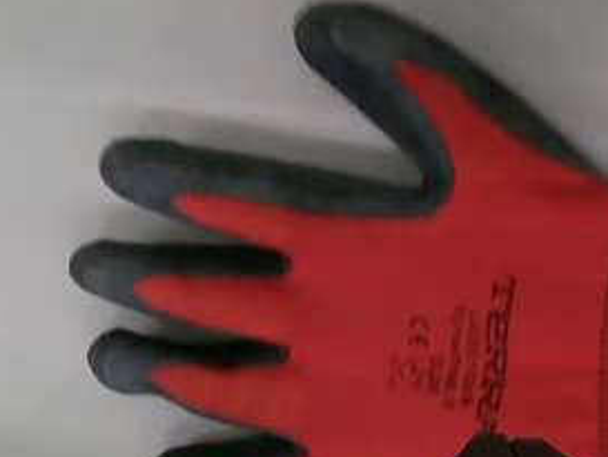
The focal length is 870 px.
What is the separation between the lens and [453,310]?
234 mm

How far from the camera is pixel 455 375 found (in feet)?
0.765

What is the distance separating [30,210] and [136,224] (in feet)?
0.150

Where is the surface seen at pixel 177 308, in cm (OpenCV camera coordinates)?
(-3.7, 2.4, 26.5)

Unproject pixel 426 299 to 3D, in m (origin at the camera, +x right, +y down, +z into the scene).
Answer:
(0.034, 0.020, 0.237)

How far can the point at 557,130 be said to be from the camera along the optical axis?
0.239m

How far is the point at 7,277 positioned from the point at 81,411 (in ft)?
0.186

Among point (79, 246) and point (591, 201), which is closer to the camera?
point (591, 201)

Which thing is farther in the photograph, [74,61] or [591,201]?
[74,61]

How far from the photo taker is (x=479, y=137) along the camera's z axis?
9.24 inches

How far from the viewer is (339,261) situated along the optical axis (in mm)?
248

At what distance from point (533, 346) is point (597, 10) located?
100 millimetres

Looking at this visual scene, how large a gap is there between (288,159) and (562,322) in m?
0.108

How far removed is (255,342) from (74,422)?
0.090 metres

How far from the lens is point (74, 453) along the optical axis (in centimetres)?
31.8

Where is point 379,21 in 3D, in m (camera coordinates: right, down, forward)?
(0.022, -0.057, 0.247)

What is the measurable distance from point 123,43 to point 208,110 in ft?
0.134

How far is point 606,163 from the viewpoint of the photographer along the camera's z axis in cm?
24.2

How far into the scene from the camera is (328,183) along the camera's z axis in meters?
0.254

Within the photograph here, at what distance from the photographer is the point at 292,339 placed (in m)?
0.253
